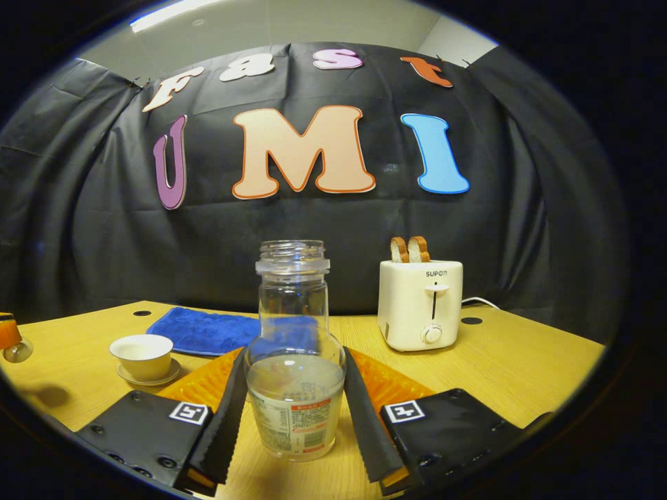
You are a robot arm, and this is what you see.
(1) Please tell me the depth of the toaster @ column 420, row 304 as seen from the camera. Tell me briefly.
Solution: Approximately 31.7 cm.
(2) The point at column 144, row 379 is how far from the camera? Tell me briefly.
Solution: It's about 14.4 cm away.
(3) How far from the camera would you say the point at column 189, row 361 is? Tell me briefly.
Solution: Estimated at 25.2 cm.
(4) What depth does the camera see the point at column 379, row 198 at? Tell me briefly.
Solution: About 53.9 cm from the camera.
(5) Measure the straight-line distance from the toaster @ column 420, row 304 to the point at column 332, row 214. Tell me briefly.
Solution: My estimate is 32.9 cm.
